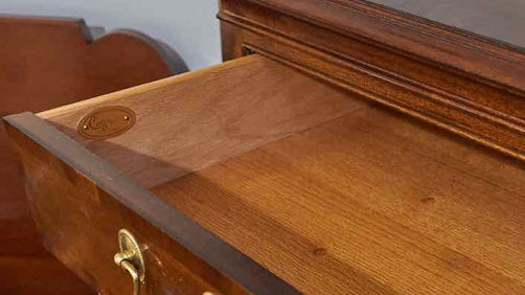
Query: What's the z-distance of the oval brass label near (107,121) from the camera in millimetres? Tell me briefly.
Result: Looks like 920 millimetres.
